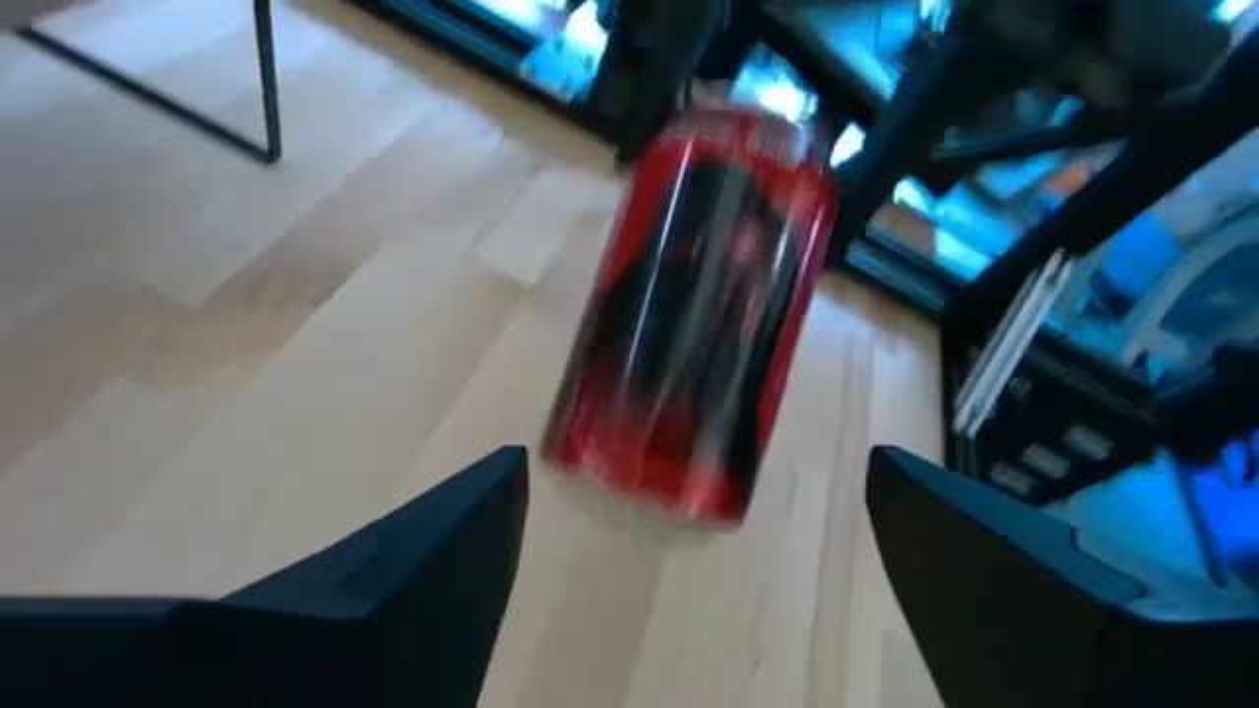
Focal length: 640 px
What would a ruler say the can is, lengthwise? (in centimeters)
11.2 cm
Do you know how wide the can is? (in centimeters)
5.9 cm
